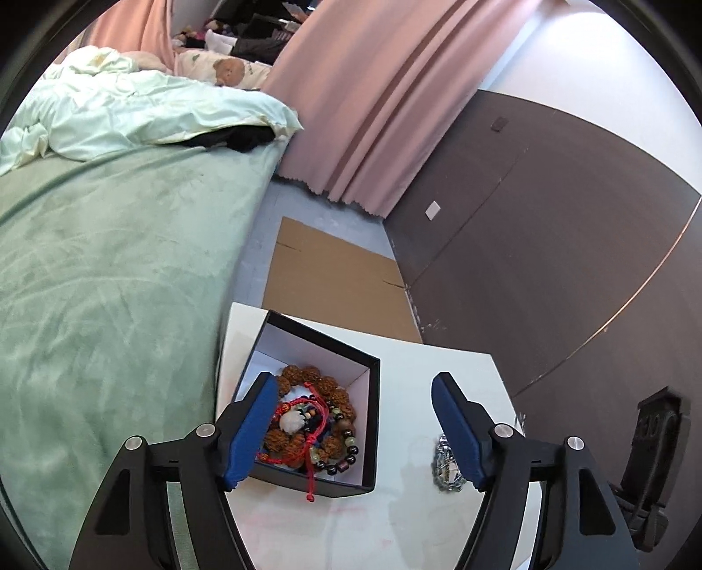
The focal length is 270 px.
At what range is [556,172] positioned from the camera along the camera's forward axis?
0.682 meters

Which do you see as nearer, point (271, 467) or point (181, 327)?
point (271, 467)

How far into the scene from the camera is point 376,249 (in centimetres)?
150.3

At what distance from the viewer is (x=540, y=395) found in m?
0.607

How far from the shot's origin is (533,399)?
0.621 meters

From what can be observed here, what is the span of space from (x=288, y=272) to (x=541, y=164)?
109.1cm

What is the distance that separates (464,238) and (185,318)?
1.099 meters

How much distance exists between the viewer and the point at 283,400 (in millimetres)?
211

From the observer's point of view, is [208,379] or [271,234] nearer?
[208,379]

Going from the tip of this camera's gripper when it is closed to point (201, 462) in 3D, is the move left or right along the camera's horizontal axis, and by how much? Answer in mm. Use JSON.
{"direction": "left", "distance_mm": 42}

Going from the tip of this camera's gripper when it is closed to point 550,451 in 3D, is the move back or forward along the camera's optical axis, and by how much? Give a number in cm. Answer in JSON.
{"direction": "back", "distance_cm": 6.9}

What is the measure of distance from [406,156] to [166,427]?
63.68 inches

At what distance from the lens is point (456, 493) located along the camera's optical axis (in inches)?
9.09

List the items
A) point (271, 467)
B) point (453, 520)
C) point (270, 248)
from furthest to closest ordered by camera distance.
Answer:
point (270, 248), point (453, 520), point (271, 467)

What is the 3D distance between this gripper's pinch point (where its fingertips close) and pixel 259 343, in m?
0.126

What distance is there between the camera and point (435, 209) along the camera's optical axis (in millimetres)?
1304

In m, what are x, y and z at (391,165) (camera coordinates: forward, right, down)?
(1.430, 0.221, -0.823)

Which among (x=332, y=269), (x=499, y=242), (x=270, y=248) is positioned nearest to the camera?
(x=499, y=242)

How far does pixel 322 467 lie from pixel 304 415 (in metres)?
0.046

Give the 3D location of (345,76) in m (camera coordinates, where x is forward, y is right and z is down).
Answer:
(1.034, -0.040, -1.195)

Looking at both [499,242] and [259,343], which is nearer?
[259,343]

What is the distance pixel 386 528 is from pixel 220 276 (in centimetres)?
30.7

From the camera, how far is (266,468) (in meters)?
0.128

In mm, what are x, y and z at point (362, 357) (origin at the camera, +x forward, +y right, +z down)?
(225, 7, 44)

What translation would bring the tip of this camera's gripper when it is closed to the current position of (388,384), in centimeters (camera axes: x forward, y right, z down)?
(16.5, 3.9, 5.5)

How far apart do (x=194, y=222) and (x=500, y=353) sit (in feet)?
2.894

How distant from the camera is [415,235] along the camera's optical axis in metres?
1.410
